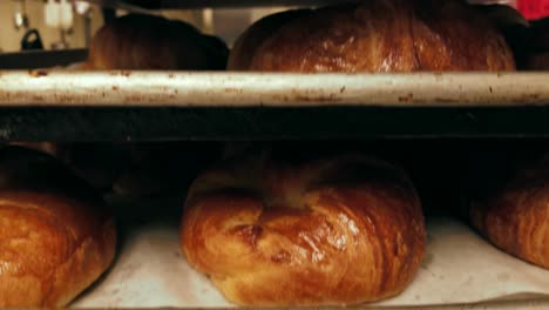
The true length of the baked bread roll @ <303, 230>, not its pixel size, is 17.0 centimeters.
